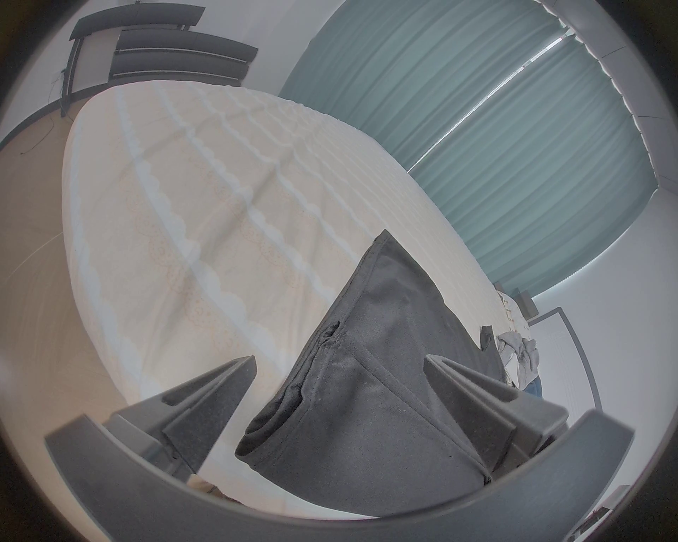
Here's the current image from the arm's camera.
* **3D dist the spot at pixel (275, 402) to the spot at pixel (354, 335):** 4 in
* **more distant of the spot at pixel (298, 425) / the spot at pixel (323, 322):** the spot at pixel (323, 322)
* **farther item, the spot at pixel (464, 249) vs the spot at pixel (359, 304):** the spot at pixel (464, 249)
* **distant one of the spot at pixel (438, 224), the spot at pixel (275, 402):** the spot at pixel (438, 224)
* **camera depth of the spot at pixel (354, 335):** 6 in
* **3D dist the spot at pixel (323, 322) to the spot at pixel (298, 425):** 3 in
